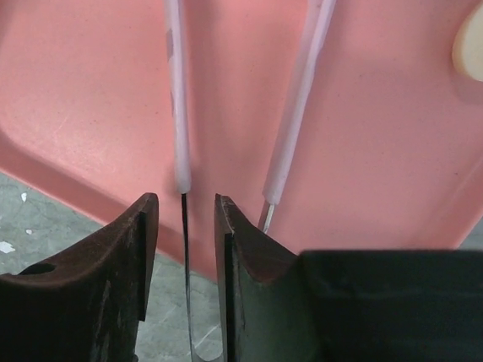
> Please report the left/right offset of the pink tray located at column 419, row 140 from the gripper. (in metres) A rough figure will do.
0.10 m to the right.
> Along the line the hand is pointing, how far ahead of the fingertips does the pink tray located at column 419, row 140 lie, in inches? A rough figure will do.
1 in.
